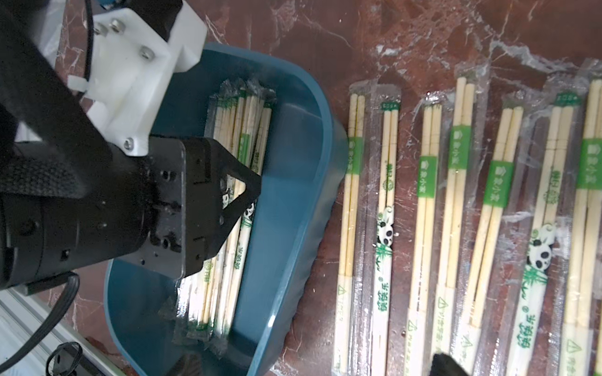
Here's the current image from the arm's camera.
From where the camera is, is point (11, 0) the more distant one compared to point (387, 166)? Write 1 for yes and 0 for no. 0
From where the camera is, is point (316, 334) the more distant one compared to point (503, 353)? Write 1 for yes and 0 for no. 1
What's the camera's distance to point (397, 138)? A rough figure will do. 22 cm
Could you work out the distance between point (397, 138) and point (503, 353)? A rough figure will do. 14 cm
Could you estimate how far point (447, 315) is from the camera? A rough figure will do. 20 cm
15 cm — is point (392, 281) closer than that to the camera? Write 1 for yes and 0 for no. 0
